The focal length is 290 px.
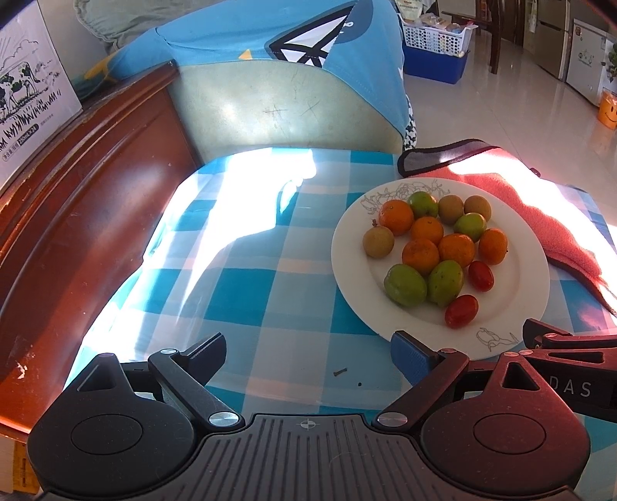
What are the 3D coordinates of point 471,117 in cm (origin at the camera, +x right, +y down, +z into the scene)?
(72.4, -66.6, 101.9)

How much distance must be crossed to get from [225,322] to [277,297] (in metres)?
0.050

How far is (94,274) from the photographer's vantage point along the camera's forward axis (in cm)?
24.3

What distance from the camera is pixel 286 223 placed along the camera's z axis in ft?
0.982

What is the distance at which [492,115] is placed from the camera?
3.373 feet

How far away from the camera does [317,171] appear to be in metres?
0.347

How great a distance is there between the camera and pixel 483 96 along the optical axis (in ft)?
3.806

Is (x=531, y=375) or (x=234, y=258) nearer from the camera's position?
(x=531, y=375)

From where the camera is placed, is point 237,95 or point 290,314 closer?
point 290,314

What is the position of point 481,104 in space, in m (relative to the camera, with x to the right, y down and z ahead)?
(0.874, -0.823, 1.101)

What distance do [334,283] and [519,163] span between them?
264 millimetres

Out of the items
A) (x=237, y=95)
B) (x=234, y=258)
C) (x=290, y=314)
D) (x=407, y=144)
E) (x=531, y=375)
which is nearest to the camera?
(x=531, y=375)

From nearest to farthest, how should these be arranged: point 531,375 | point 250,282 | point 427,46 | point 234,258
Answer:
1. point 531,375
2. point 250,282
3. point 234,258
4. point 427,46

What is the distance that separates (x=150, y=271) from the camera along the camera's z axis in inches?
11.65

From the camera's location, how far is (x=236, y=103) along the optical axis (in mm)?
337

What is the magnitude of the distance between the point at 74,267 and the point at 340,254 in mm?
262

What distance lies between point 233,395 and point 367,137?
1.100ft

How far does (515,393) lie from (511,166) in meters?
0.305

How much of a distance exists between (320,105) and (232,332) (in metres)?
0.286

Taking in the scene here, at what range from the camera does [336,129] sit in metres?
0.349

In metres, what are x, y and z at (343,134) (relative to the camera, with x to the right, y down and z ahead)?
(0.044, -0.175, 0.352)

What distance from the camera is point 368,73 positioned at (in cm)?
27.5
